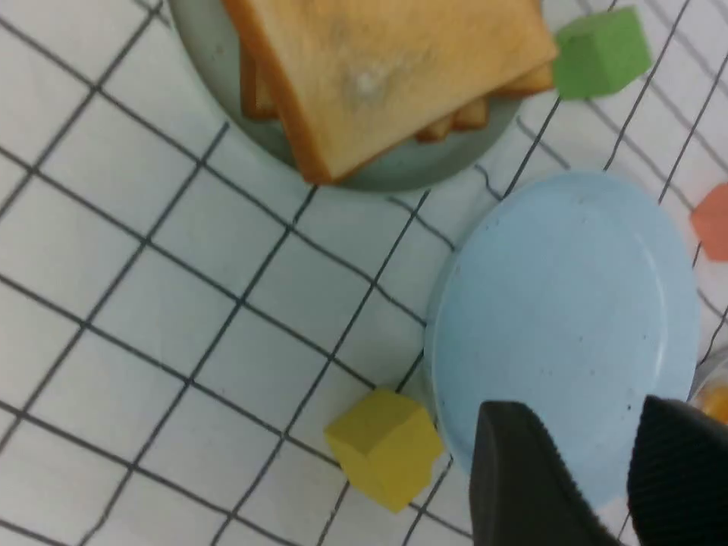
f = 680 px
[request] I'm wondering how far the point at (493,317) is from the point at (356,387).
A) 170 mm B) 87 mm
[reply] B)
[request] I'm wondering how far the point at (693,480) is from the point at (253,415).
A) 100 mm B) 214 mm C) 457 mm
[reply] B)
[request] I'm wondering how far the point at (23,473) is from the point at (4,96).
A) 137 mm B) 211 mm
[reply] A)
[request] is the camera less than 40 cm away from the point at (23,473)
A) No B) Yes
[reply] B)
